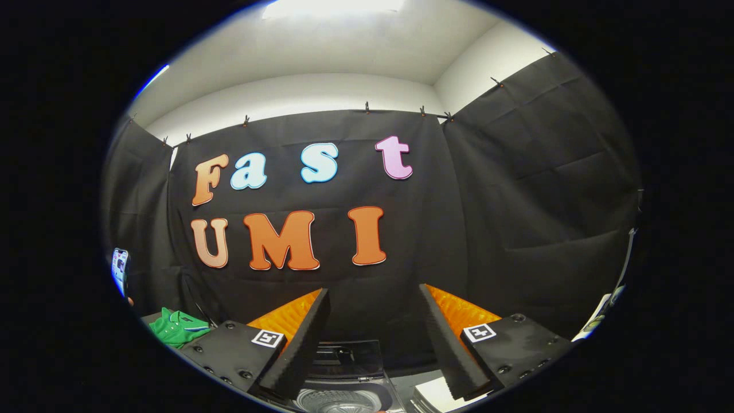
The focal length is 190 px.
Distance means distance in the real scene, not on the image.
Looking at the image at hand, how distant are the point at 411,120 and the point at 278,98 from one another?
1316 millimetres

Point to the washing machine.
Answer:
(344, 395)

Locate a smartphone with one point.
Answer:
(120, 269)

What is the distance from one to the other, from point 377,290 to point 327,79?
91.33 inches

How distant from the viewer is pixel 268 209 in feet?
2.742

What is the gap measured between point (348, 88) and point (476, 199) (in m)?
1.786

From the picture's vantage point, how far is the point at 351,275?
0.848 m

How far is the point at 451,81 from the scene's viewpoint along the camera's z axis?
5.043 feet

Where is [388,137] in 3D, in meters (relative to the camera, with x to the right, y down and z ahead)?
(0.096, -0.492, 1.019)

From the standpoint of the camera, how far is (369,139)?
3.270 ft

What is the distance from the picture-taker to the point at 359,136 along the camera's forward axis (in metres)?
0.991

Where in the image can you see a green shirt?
[176,327]

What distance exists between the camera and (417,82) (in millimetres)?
1787

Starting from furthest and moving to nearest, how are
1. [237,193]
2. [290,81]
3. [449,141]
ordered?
1. [290,81]
2. [449,141]
3. [237,193]

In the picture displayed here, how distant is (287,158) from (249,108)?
1.116 metres

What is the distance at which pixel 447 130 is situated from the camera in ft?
3.780

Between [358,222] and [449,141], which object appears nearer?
[358,222]

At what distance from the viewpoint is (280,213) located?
2.761 ft

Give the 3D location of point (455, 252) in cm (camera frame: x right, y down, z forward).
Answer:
(47.8, 27.9, 95.9)

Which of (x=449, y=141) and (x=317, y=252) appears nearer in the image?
(x=317, y=252)
